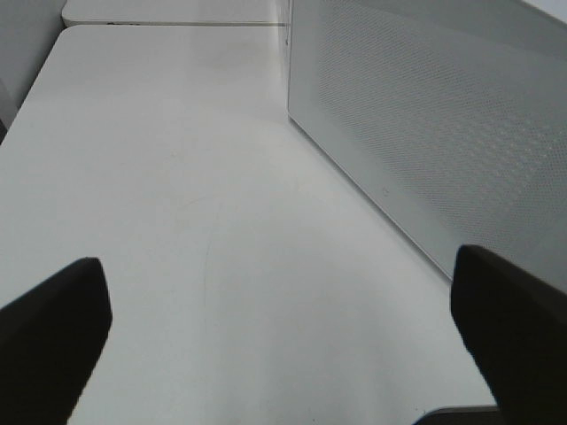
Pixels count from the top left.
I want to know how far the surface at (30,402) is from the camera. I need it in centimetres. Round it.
8
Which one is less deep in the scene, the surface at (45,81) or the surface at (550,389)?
surface at (550,389)
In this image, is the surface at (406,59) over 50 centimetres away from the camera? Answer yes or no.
No.
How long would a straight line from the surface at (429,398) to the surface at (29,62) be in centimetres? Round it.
61
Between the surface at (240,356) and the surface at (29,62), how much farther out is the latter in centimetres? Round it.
24
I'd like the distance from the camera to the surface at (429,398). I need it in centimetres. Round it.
33
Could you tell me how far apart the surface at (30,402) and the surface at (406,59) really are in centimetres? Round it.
32
